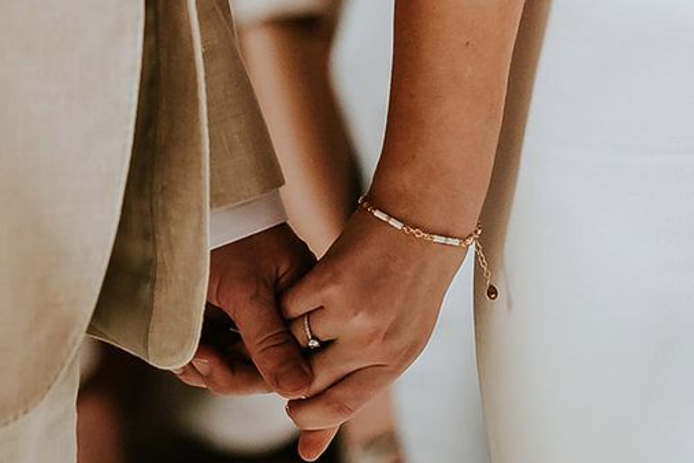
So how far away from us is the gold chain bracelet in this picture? approximately 0.956 m
